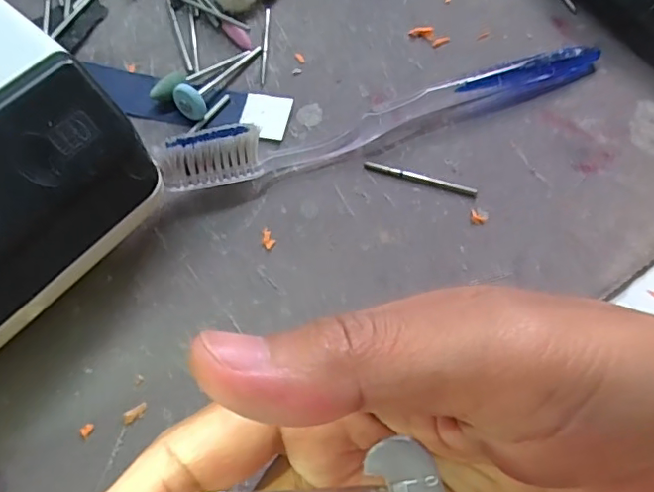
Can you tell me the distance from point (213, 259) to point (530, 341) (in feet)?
0.41

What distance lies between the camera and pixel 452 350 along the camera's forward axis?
3.80 inches

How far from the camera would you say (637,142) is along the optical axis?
0.741 feet

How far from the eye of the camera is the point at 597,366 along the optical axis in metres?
0.10

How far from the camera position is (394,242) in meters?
0.20

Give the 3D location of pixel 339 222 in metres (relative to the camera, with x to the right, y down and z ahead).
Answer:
(0.005, -0.009, 0.204)

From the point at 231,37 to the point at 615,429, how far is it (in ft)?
0.68

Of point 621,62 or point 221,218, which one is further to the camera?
point 621,62

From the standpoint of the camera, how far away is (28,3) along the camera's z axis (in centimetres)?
24.2

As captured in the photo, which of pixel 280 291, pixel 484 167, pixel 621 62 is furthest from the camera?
pixel 621 62

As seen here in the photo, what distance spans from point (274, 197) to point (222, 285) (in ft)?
0.13

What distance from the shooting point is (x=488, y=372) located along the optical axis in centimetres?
9.5

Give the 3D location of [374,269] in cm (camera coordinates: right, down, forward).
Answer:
(1.7, 0.8, 19.7)

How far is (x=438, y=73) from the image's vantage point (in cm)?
23.6

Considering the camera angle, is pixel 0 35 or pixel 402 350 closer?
pixel 402 350

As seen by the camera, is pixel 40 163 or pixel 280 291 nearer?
pixel 40 163

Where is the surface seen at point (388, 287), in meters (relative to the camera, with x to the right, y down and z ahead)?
(0.022, 0.015, 0.195)

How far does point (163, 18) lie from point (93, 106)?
0.11 m

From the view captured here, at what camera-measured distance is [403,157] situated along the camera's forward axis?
218mm

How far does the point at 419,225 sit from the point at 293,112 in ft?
0.23

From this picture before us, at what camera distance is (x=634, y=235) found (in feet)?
0.68

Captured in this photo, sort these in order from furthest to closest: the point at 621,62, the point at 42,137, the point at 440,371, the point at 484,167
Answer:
the point at 621,62 > the point at 484,167 > the point at 42,137 > the point at 440,371

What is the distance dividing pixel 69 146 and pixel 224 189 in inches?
2.67
